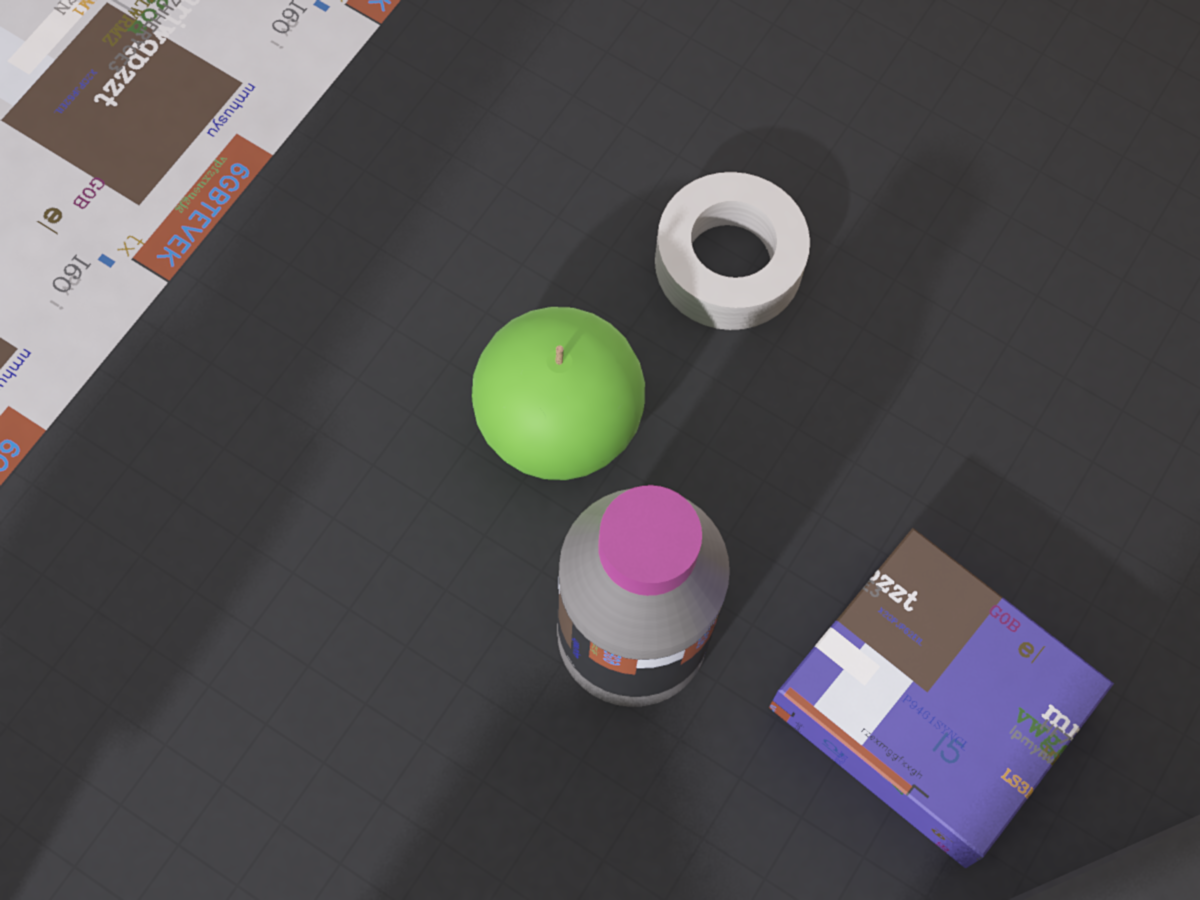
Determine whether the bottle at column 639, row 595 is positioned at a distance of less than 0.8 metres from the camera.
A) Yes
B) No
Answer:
A
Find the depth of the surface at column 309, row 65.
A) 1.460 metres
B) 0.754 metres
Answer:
A
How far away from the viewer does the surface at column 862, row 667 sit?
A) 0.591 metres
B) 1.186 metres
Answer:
A
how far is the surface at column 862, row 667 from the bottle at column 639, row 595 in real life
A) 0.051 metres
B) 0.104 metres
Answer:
B
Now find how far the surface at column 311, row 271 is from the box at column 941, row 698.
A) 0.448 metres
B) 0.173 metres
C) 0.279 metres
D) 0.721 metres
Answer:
C
